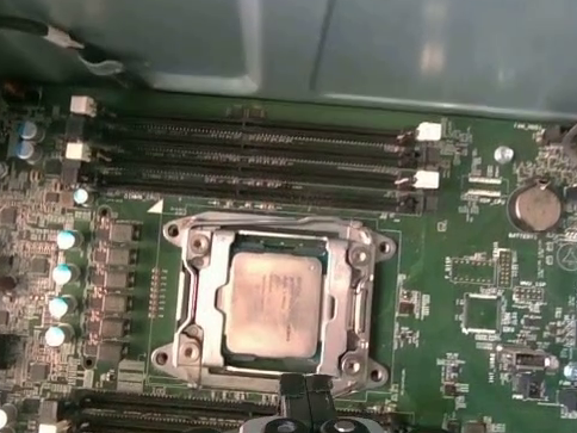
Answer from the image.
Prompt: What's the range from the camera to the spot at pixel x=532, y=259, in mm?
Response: 215 mm

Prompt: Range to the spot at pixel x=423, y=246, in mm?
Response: 213 mm

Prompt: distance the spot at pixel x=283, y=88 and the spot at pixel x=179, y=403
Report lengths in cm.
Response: 14.3 cm

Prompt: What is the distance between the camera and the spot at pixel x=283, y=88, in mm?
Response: 204 mm

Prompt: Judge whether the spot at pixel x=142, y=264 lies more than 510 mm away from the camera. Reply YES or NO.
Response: NO

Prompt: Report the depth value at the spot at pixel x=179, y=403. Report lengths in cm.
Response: 20.2 cm

